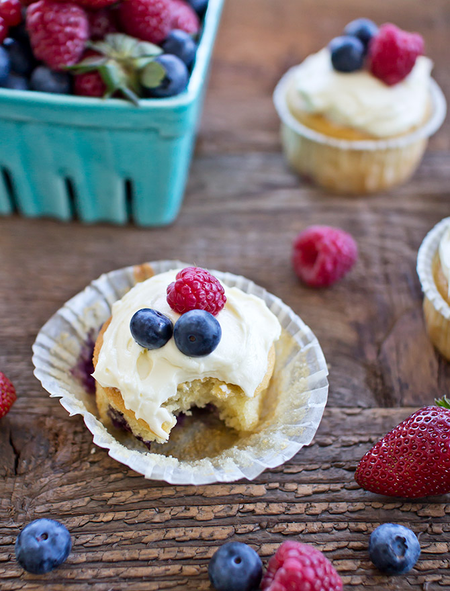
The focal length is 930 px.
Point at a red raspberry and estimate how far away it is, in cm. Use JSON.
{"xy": [393, 53], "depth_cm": 38.1}
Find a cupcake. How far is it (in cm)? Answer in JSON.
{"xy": [156, 357], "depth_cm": 28.7}
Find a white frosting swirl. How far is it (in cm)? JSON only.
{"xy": [174, 365], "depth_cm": 28.6}
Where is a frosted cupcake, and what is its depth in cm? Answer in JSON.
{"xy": [183, 354], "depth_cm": 28.4}
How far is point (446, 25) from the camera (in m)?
0.499
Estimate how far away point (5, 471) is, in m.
0.299
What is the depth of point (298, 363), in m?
0.314
